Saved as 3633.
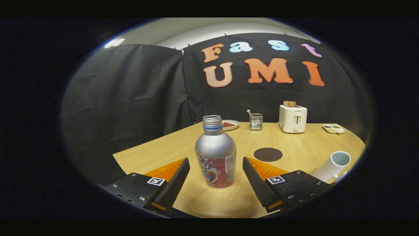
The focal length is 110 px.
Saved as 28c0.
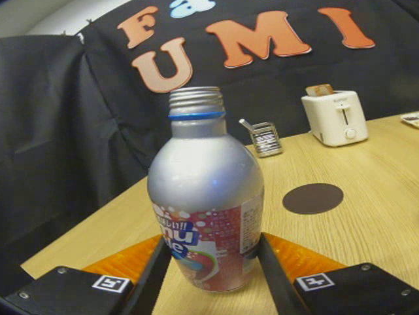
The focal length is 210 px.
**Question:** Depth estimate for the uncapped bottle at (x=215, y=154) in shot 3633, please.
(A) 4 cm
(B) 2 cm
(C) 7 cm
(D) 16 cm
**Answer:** (D) 16 cm

